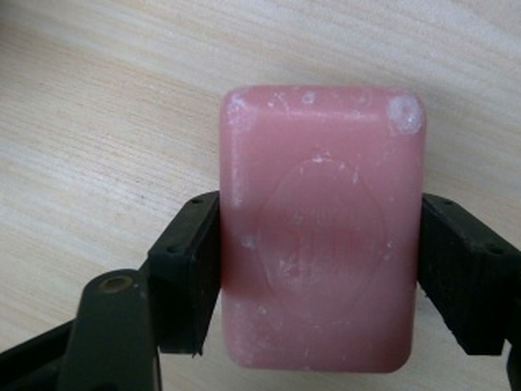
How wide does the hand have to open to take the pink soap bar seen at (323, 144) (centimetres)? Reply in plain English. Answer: Around 4.6 centimetres across.
